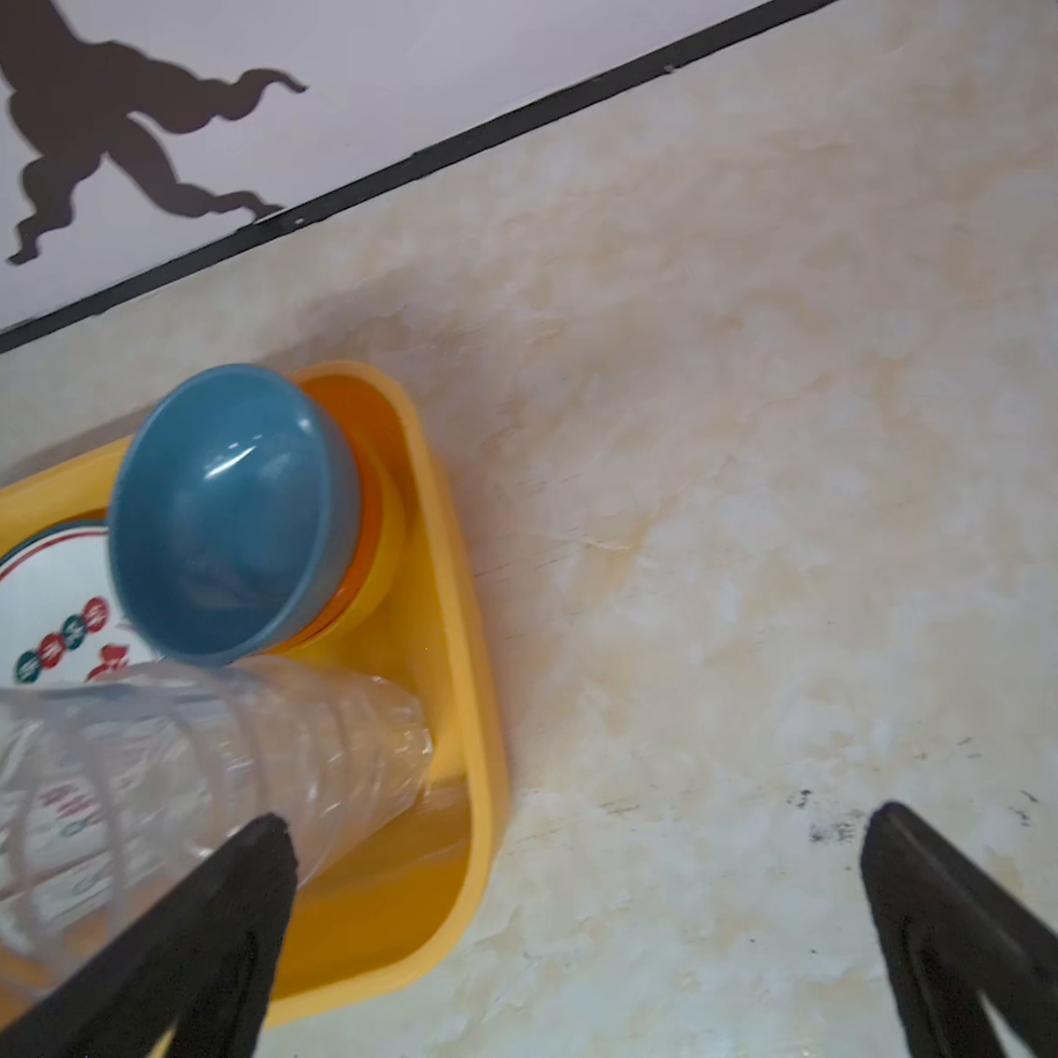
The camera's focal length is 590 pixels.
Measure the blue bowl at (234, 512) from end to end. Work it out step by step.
Real size ≈ 11.6 cm
Edges: (143, 636), (316, 405)
Size in the image = √((316 − 143)² + (636 − 405)²) = 289 px
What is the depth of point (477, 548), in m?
0.325
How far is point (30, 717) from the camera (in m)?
0.143
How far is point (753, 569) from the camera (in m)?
0.292
